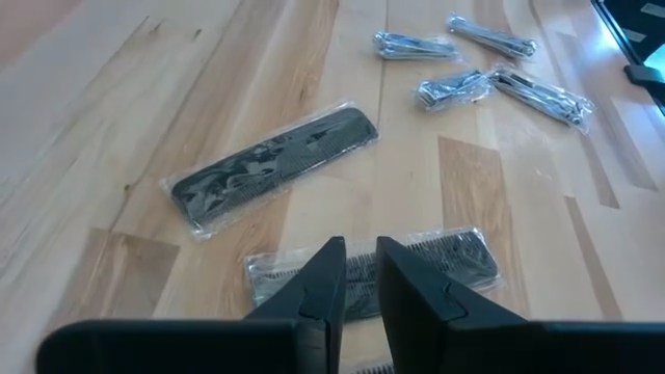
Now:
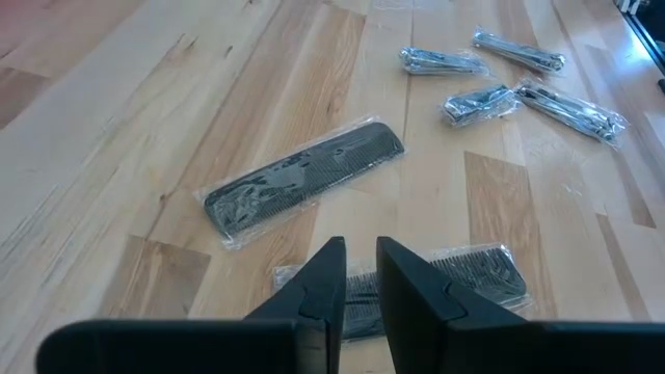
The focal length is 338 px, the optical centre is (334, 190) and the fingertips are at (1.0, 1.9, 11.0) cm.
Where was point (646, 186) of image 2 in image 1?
[611, 168]
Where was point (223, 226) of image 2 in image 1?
[192, 215]
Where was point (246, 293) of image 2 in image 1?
[217, 284]
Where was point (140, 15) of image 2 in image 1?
out of view
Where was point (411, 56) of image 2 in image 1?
[385, 41]
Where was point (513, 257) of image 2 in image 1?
[485, 239]
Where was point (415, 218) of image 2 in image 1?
[388, 203]
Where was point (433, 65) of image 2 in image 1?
[407, 50]
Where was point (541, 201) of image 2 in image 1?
[513, 184]
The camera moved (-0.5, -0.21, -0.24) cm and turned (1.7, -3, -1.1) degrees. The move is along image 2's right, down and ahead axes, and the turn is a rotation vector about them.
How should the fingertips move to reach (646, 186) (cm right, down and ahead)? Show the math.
Same point in image 1: (611, 168)
Lens distortion: small
With the camera's turn undone = (611, 168) rotated by (-1.7, 3, 1.1) degrees = (642, 183)
Shift in x = 642 − 646 = -4 px, too small to triangulate
Estimated depth ≈ 24.5 cm
Right of the camera ≈ 23.0 cm
Down from the camera ≈ -0.3 cm
From the fingertips = (right, down, depth) − fingertips = (23.0, -0.3, 24.5) − (1.0, 1.9, 11.0) = (22.0, -2.2, 13.5) cm
Is that point where the fingertips would close? no
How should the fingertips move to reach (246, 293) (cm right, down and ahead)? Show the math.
Same point in image 1: (217, 284)
Lens distortion: small
With the camera's turn undone = (217, 284) rotated by (-1.7, 3, 1.1) degrees = (234, 291)
Shift in x = 234 − 246 = -12 px
Pixels from centre = 234 − 334 = -100 px
Depth = (focal length × move right − pixels from centre × move ahead) ÷ shift = (338 × (-0.5) − (-100) × (-0.24)) ÷ (-12) = (-169 − 24) ÷ (-12) = -193 ÷ (-12) = 16.1 cm
Right of the camera = (x − centre x) × depth ÷ focal length = (246 − 334) × 16.1 ÷ 338 = -4.2 cm
Down from the camera = (y − centre y) × depth ÷ focal length = (293 − 190) × 16.1 ÷ 338 = 4.9 cm
From the fingertips = (right, down, depth) − fingertips = (-4.2, 4.9, 16.1) − (1.0, 1.9, 11.0) = (-5.2, 3.0, 5.1) cm
Is that point where the fingertips would close? no
